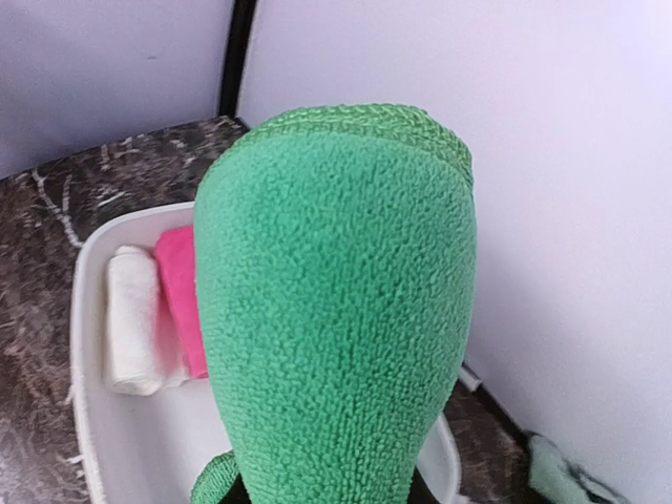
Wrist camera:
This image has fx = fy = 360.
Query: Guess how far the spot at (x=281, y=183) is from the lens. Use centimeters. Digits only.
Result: 6.2
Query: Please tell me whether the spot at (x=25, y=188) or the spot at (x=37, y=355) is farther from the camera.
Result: spot at (x=25, y=188)
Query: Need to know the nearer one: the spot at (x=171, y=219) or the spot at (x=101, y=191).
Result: spot at (x=171, y=219)
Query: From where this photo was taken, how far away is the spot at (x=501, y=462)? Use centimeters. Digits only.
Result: 32.9
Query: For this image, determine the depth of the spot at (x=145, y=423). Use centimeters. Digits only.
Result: 26.2
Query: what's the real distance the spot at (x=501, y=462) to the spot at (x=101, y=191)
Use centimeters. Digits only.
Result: 60.5
